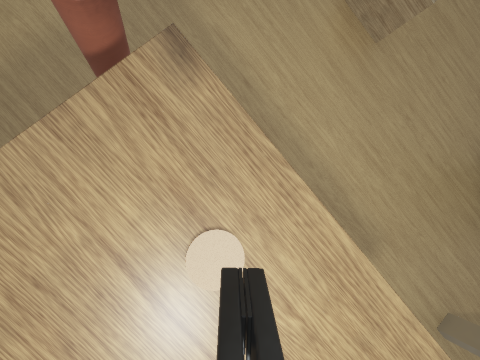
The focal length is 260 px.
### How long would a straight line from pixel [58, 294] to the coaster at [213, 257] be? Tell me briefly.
The Euclidean distance from pixel [58, 294] to the coaster at [213, 257] measures 20.3 cm.

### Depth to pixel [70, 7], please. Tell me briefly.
Seen from the camera, pixel [70, 7] lies at a depth of 33.0 cm.

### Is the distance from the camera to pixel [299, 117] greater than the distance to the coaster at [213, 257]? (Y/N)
Y

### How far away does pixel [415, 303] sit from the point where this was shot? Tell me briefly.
The depth of pixel [415, 303] is 158.5 cm.

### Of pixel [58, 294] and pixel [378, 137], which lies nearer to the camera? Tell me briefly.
Comparing how far pixel [58, 294] and pixel [378, 137] are from the camera, the nearer is pixel [58, 294].

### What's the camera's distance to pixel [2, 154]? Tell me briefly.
Along the camera's viewing axis, pixel [2, 154] is 30.3 cm out.

